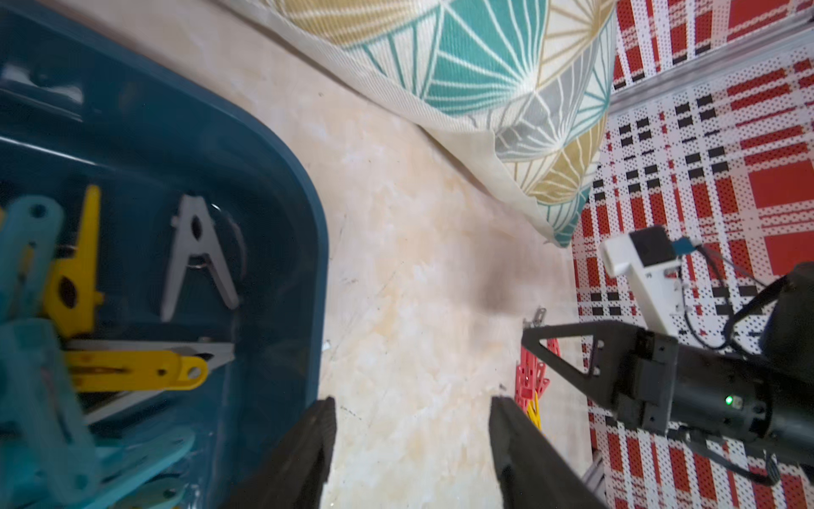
1. Question for the scene: gripper goes 30 mm ahead in its facing direction — is the grey peg at (196, 239) still beyond it? True or false?
True
2. Question for the scene: gripper goes 10 mm ahead in its facing direction — is the yellow peg at (72, 297) still beyond it? True or false?
True
3. How far left/right must the TCP travel to sit in line with the yellow peg at (72, 297) in millimetres? Use signs: + is right.
-131
4. Which way should you move, and how far in each direction, so you point directly at the grey peg at (196, 239) in millimetres? Count right and down as positive.
(-105, -30)
5. Vertically, in the gripper's view, how far is the yellow peg at (72, 297) from the jaws' center line in millimetres? Count down as positive.
-24
